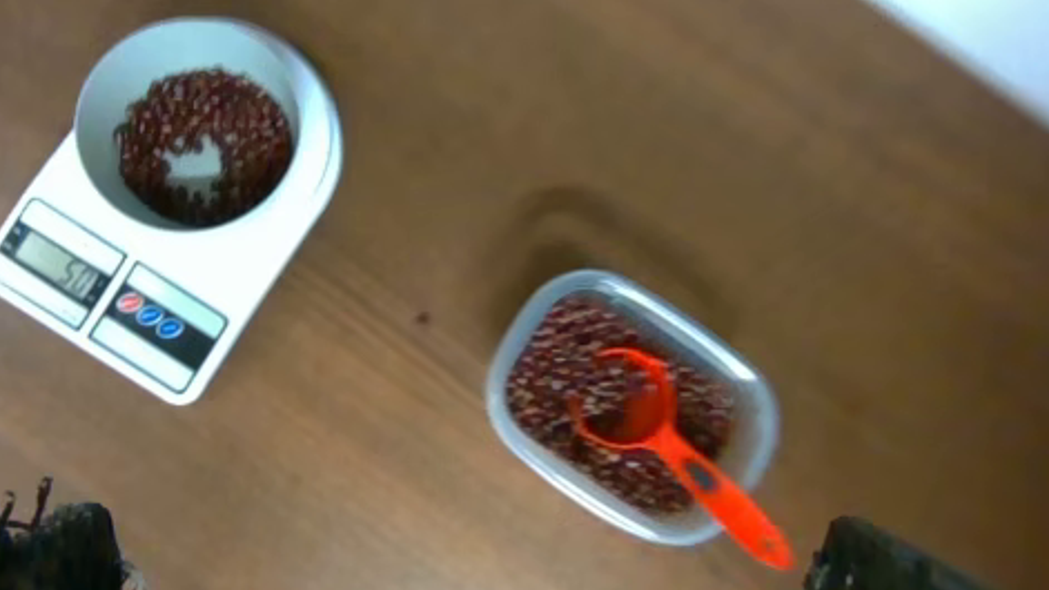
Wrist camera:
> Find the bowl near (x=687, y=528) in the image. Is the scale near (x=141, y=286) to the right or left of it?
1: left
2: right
1
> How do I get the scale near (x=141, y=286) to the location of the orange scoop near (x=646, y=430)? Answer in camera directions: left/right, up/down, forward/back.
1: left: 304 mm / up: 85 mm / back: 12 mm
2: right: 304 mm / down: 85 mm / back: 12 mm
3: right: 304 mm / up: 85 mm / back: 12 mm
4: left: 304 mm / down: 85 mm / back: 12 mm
2
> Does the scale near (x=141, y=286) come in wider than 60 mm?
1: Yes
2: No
1
